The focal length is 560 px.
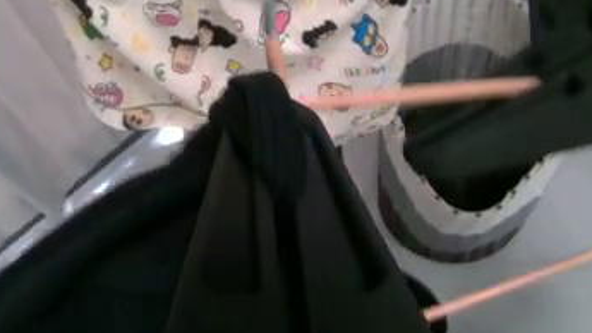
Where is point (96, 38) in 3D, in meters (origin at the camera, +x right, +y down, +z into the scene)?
(-0.256, -0.165, 0.679)

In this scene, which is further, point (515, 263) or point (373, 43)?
point (515, 263)

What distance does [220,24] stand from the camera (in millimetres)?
661

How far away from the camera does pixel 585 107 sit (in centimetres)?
18.1

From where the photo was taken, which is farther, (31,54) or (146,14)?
(31,54)

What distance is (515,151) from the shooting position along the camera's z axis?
18.6 centimetres

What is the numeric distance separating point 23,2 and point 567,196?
1.332 meters

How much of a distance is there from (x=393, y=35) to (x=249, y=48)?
17.6 cm

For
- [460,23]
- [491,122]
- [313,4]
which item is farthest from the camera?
[460,23]

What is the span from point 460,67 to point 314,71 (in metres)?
0.704

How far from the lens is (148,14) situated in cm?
64.2

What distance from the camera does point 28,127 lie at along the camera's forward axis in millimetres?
1356

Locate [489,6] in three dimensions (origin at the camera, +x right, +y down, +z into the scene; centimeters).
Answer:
(39.7, -33.4, 118.8)

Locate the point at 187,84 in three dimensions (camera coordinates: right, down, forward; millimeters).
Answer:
(-144, -108, 719)

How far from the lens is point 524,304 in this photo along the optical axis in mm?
1265

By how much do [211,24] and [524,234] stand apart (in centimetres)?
96.8

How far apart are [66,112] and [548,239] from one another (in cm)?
121.9

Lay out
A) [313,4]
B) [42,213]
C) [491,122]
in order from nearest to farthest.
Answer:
[491,122], [313,4], [42,213]

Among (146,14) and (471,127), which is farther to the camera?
(146,14)

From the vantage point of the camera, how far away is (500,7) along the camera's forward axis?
116.6cm

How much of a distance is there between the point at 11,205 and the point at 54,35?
1.631 feet

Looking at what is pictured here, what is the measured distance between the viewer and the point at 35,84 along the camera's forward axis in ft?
4.296

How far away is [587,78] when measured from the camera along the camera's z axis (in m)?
0.179
